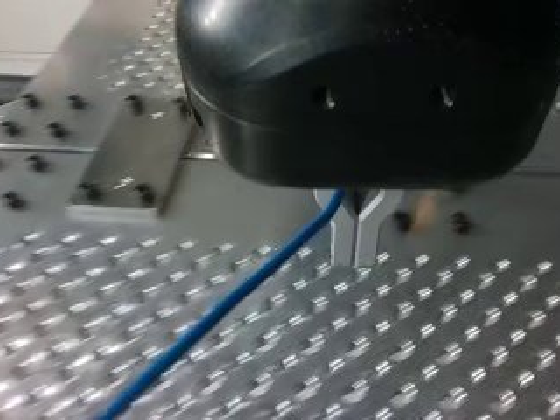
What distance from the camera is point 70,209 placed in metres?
0.29

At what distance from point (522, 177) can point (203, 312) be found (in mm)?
194

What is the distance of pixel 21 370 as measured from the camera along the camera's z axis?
0.755ft

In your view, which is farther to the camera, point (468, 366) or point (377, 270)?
point (377, 270)

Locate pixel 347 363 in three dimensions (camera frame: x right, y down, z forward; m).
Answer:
(0.029, 0.066, 0.225)

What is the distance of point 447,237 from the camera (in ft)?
0.89

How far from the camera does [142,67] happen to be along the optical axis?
394 millimetres

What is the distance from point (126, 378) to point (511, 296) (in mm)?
177

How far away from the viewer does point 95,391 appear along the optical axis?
221mm

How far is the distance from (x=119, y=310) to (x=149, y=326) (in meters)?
0.02

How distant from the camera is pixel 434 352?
22.6 cm

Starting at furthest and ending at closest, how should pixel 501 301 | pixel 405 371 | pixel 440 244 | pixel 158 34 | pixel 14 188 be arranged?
1. pixel 158 34
2. pixel 14 188
3. pixel 440 244
4. pixel 501 301
5. pixel 405 371

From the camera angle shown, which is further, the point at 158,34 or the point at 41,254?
the point at 158,34

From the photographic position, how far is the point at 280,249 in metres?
0.27

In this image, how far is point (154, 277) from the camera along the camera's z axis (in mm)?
262

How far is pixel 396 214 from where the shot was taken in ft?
0.93

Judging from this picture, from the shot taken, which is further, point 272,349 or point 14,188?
point 14,188

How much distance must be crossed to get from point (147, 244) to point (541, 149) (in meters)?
0.24

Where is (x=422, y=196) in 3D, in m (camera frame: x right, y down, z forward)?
(0.080, -0.007, 0.293)

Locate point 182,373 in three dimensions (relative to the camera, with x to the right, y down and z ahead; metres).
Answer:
(-0.041, 0.069, 0.225)

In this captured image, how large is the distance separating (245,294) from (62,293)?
8.7cm

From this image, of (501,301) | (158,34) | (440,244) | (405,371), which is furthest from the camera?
(158,34)

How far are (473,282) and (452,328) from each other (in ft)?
0.10
